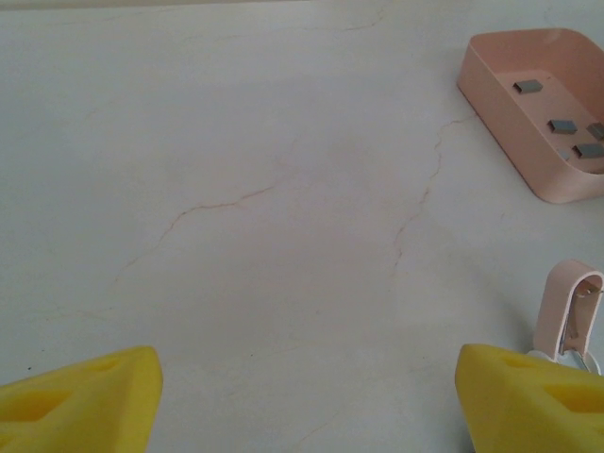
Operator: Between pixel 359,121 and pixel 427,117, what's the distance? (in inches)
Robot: 3
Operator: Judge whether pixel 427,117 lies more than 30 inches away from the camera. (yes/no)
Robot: No.
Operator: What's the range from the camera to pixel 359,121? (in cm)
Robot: 34
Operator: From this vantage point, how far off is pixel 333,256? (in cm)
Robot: 26
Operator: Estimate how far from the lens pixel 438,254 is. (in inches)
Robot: 10
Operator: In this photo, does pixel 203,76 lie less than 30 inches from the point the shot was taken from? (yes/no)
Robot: Yes.
